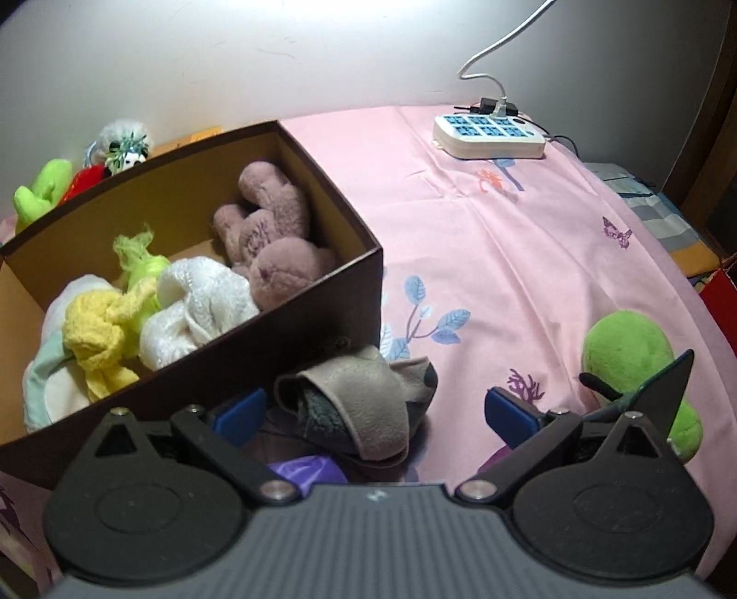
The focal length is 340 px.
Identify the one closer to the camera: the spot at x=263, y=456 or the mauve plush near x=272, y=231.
the spot at x=263, y=456
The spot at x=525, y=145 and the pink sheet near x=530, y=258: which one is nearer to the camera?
the pink sheet near x=530, y=258
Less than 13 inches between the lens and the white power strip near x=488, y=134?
no
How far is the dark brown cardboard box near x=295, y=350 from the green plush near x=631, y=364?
roughly 8.8 inches
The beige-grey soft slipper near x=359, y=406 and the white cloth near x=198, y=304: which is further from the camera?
the white cloth
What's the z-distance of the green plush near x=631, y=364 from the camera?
roughly 7.6 inches
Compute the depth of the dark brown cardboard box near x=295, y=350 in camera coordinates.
roughly 7.1 inches
